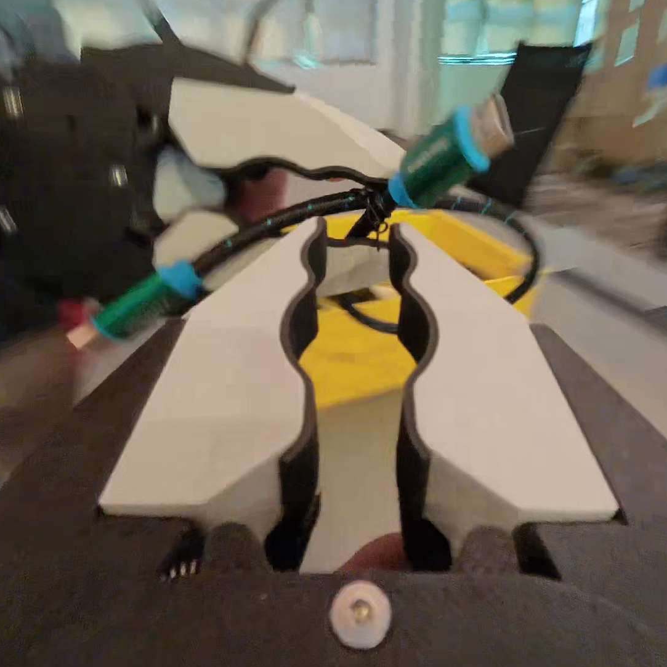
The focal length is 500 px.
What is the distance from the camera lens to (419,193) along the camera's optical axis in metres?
0.142

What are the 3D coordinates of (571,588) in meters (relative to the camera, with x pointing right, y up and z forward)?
(0.025, -0.026, 0.055)

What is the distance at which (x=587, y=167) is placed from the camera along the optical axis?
12.634 feet

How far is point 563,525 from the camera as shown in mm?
64

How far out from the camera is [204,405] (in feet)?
0.263

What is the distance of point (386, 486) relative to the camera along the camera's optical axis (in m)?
0.370

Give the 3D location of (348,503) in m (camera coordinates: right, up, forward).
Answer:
(0.011, -0.113, 0.358)

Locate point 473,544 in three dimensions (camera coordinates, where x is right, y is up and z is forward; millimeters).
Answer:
(17, -25, 62)

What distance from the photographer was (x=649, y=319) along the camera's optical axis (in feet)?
1.863

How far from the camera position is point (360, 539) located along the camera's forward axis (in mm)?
335

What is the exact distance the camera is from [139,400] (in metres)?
0.081

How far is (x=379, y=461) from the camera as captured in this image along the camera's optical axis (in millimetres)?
390
